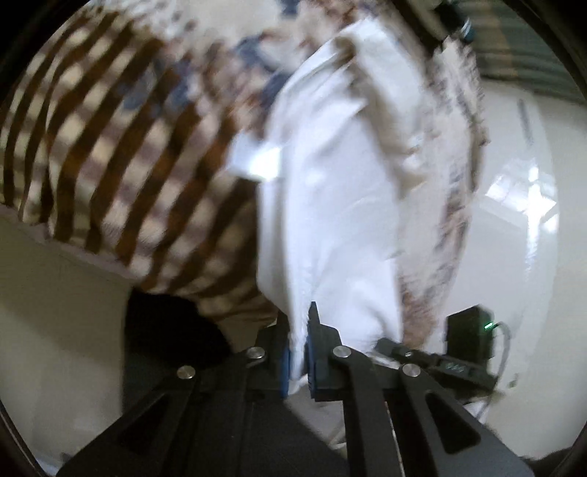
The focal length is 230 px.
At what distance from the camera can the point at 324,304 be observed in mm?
208

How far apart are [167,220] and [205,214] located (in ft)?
0.11

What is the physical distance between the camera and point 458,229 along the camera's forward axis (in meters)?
0.68

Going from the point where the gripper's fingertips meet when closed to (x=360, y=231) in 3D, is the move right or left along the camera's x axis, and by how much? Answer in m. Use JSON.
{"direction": "right", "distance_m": 0.078}

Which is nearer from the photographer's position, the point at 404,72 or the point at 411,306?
the point at 404,72

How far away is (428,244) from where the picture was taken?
491mm

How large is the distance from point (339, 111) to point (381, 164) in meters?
0.11

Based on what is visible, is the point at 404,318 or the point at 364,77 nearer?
the point at 364,77

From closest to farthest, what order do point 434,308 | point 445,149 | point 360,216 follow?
1. point 360,216
2. point 445,149
3. point 434,308

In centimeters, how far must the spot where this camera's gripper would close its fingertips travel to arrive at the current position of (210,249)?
10.0

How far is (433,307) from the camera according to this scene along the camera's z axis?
2.198 ft

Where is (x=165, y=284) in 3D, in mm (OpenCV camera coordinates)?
(-128, 36, 192)

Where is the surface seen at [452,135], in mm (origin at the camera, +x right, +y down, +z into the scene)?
(486, -348, 505)

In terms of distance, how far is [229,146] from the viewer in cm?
16.0

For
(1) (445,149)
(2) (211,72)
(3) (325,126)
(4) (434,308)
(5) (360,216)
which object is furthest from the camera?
(4) (434,308)

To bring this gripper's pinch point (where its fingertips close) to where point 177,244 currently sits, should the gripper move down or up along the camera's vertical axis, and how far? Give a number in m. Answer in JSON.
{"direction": "up", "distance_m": 0.037}

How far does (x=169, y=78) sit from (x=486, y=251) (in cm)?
311.0

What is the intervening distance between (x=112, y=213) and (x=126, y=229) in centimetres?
1.7

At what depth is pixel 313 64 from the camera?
0.527 feet

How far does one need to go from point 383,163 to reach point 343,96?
11.3cm

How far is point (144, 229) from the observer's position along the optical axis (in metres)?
0.14

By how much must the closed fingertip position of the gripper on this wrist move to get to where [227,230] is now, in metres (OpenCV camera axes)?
(-0.059, -0.050, 0.058)

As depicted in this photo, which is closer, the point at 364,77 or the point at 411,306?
the point at 364,77

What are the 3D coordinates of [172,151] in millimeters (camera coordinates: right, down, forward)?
(-91, -72, 138)

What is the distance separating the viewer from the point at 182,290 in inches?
8.46

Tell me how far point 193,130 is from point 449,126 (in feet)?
2.28

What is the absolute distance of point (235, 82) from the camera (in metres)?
0.15
